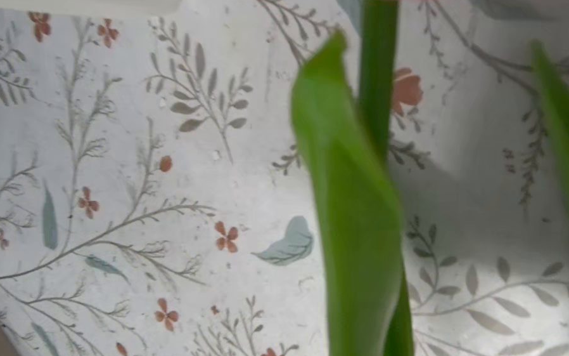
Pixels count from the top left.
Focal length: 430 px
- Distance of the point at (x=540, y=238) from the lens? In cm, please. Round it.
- ~10 cm
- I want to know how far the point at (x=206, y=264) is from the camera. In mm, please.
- ~181 mm
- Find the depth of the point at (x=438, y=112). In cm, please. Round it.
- ~11 cm
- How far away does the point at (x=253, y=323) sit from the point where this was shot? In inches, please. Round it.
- ~7 in
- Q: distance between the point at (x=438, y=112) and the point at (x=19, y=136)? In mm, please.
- ~214 mm
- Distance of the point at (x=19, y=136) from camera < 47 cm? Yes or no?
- yes
